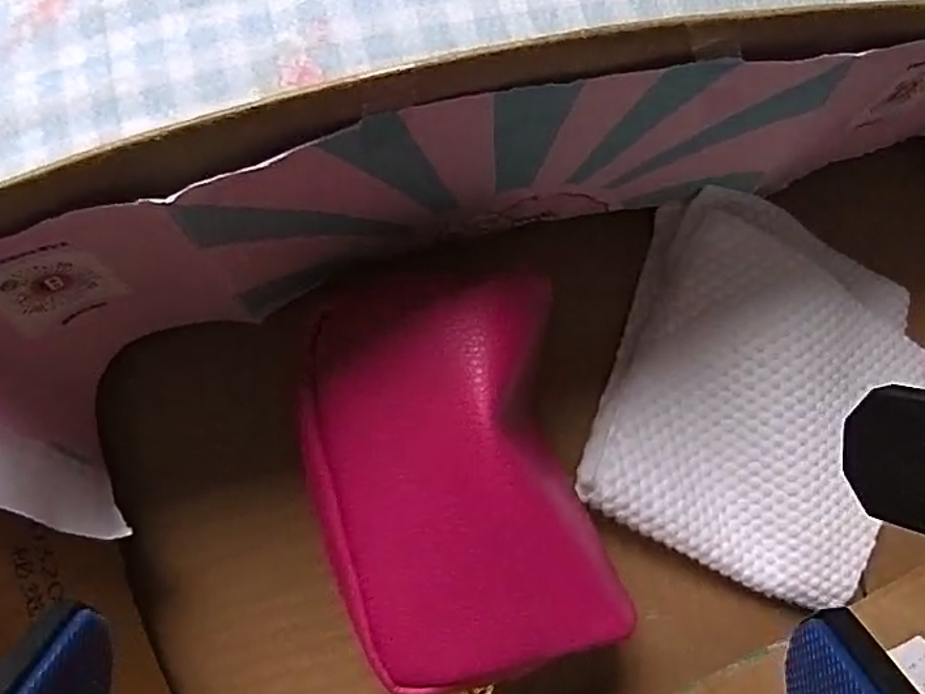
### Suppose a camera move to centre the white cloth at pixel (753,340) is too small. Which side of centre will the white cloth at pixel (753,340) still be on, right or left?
Right.

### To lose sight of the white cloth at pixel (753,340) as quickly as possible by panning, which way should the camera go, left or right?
Left.

